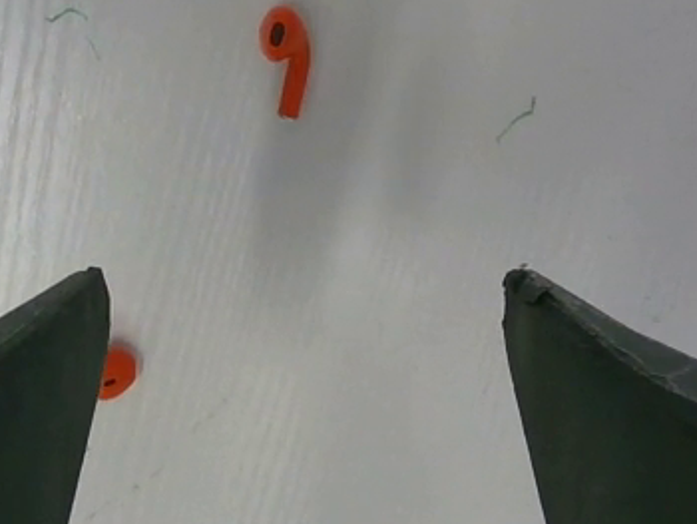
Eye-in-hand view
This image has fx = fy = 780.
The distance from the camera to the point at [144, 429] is 25.3 centimeters.
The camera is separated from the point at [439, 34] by 22.5 centimeters.
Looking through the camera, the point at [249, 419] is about 25.6 centimeters away.
